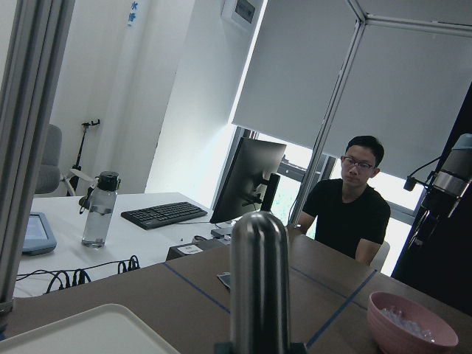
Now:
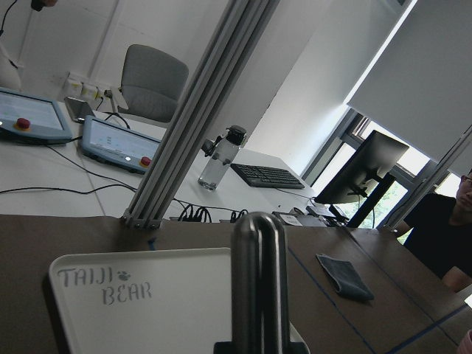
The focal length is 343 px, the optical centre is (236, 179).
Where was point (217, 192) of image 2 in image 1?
[107, 247]
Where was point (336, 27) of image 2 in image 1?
[197, 57]
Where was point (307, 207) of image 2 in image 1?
[212, 231]
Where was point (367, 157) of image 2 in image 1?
[246, 164]
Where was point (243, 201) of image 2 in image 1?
[137, 247]
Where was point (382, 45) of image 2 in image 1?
[245, 64]
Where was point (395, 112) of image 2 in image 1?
[275, 119]
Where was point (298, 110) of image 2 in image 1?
[188, 141]
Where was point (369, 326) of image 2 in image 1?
hidden
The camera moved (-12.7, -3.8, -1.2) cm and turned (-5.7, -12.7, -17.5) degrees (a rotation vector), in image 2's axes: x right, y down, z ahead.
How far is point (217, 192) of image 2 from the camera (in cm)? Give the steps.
Same point in image 1: (107, 247)
Lens distortion: small
Corrected for the turn = (107, 247) rotated by (5.7, 12.7, 17.5) degrees = (180, 182)
Shift in x = 180 - 217 = -37 px
Pixels from centre = 180 - 236 = -56 px
Depth = (focal length * move right - pixels from centre * move ahead) / shift = (343 * (-12.7) - (-56) * (-1.2)) / (-37) = (-4356.1 - 67.2) / (-37) = -4423.3 / (-37) = 119.5 cm
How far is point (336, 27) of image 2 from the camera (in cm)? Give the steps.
Same point in image 1: (197, 57)
Lens distortion: small
Corrected for the turn = (197, 57) rotated by (5.7, 12.7, 17.5) degrees = (318, 21)
Shift in x = 318 - 336 = -18 px
Pixels from centre = 318 - 236 = 82 px
Depth = (focal length * move right - pixels from centre * move ahead) / shift = (343 * (-12.7) - 82 * (-1.2)) / (-18) = (-4356.1 - (-98.4)) / (-18) = -4257.7 / (-18) = 236.5 cm
